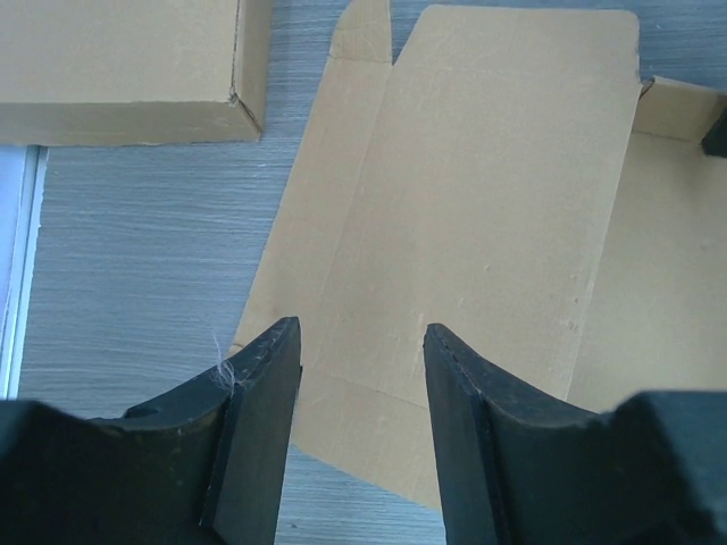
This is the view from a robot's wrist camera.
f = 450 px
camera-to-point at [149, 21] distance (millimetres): 328
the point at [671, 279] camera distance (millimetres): 335
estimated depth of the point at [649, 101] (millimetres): 321
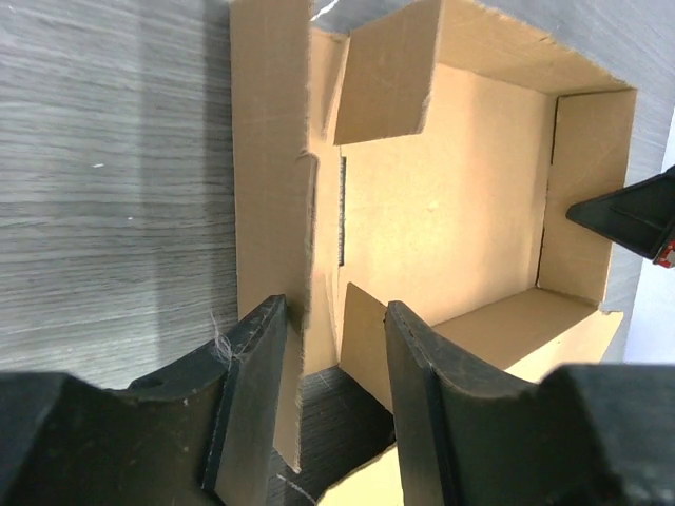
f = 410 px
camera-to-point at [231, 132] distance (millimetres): 178
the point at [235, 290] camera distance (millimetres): 193
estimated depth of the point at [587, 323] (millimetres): 335
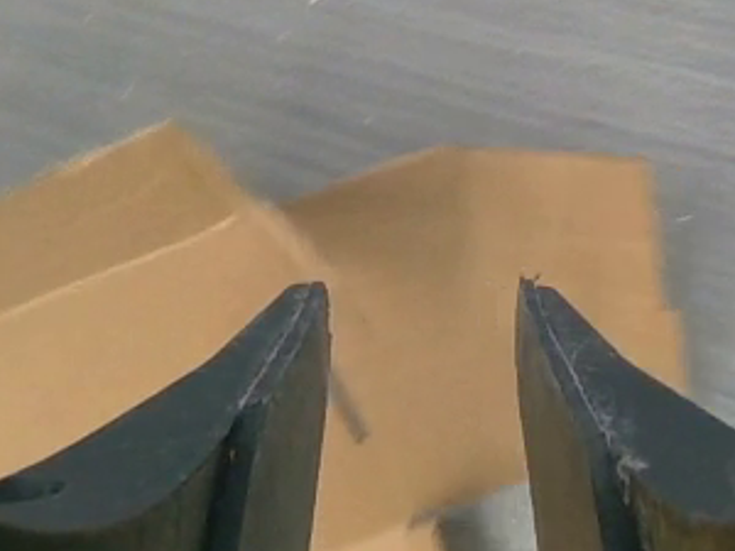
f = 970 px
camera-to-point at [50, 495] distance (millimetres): 75
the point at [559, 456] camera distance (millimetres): 98
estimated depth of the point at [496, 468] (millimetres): 399
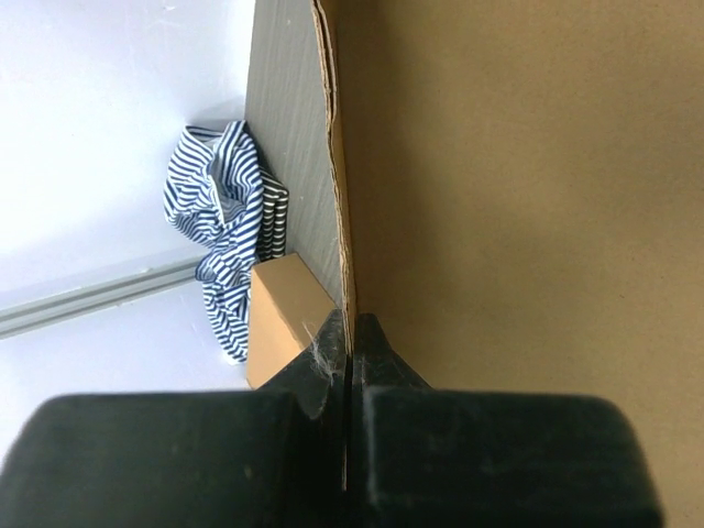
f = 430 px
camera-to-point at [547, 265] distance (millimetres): 152
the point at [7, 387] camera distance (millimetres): 582
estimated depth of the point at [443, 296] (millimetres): 158
